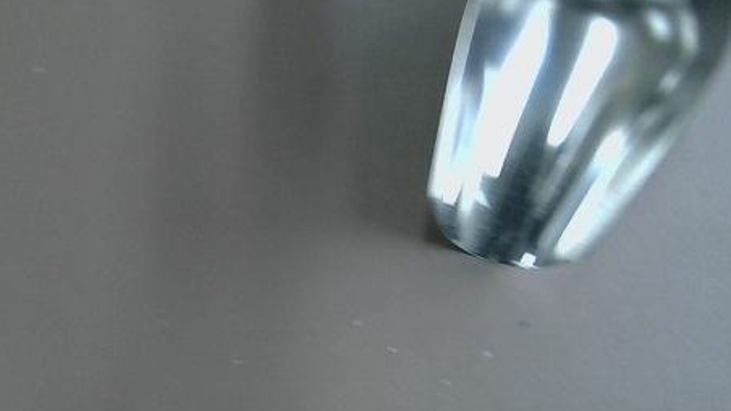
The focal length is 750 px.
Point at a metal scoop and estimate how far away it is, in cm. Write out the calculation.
Location: (595, 31)
Edge pixels: (463, 19), (680, 128)
Size in pixels = √((680 - 463)² + (128 - 19)²) = 243 px
Physical size ≈ 9.6 cm
Distance = focal length × physical size / size in pixels = 750 × 9.6 / 243 = 29.6 cm
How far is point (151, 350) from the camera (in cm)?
32.3
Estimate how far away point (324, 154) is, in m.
0.32
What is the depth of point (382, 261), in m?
0.32
